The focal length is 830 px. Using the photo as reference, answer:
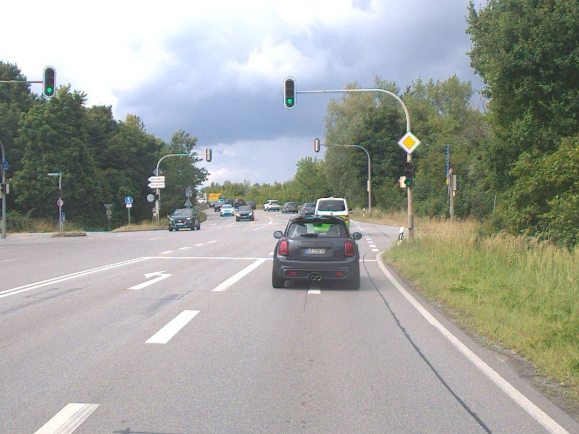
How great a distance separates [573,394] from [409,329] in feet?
13.3

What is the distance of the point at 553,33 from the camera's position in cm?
2458

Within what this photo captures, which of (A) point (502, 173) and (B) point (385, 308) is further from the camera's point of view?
(A) point (502, 173)

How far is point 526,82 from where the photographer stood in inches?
998

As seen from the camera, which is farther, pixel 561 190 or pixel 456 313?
pixel 561 190

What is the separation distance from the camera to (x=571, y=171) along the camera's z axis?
77.4ft

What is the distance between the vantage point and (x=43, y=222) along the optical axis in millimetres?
68028

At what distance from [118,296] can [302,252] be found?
3385 mm

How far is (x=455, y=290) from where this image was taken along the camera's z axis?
15.1 metres

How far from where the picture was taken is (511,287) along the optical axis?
14772mm

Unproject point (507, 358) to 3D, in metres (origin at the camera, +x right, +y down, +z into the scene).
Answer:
(2.34, 1.44, 8.88)

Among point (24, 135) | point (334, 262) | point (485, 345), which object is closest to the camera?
point (485, 345)

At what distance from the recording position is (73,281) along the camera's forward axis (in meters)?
17.5

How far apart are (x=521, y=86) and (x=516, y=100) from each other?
1.71 ft

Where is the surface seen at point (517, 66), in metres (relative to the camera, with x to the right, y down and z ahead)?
(7.03, -4.43, 25.42)

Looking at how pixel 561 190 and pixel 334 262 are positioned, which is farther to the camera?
pixel 561 190

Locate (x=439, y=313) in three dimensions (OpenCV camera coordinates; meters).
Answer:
(2.28, 1.39, 12.62)

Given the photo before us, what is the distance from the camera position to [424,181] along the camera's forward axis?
206 ft

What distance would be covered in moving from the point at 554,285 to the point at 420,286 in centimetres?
327

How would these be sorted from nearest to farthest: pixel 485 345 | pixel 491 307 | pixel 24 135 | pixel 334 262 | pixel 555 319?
pixel 485 345, pixel 555 319, pixel 491 307, pixel 334 262, pixel 24 135

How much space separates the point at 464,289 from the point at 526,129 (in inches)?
478

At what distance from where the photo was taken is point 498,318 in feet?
36.6

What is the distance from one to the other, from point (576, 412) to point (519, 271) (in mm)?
10329
